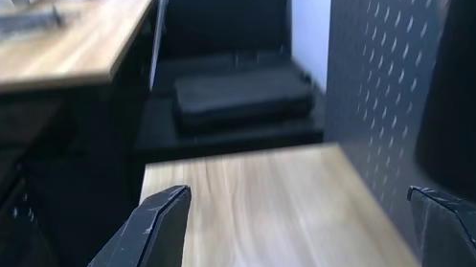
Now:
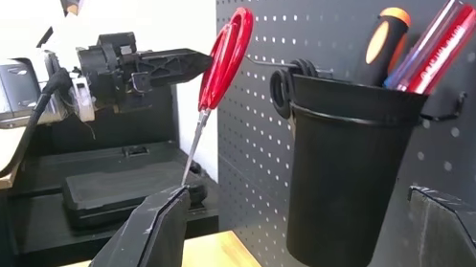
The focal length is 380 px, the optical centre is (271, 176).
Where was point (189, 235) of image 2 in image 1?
[293, 148]
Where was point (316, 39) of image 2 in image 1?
out of view
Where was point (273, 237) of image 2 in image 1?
[387, 155]
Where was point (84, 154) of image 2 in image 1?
[197, 59]
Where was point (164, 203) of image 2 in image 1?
on the gripper
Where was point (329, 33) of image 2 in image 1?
out of view
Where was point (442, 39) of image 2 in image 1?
out of view
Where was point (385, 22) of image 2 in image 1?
out of view
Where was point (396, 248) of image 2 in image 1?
out of view
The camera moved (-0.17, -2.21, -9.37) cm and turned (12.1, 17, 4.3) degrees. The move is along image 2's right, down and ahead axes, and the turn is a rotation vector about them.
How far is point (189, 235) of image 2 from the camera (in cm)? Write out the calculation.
Same point in image 1: (293, 148)
Lens distortion: small
Without the rotation = (293, 148) rotated by (-12.1, -17, -4.3) degrees = (179, 232)
Parallax in x = 179 - 189 = -10 px
Pixels from centre = 179 - 271 = -92 px
Depth = (focal length * move right - pixels from centre * move ahead) / parallax = (380 * (-0.17) - (-92) * (-9.37)) / (-10) = (-64.6 - 862.04) / (-10) = -926.64 / (-10) = 92.7 cm
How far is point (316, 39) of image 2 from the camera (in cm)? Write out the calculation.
Same point in image 1: out of view, so can't triangulate
Estimated depth ≈ 38.1 cm
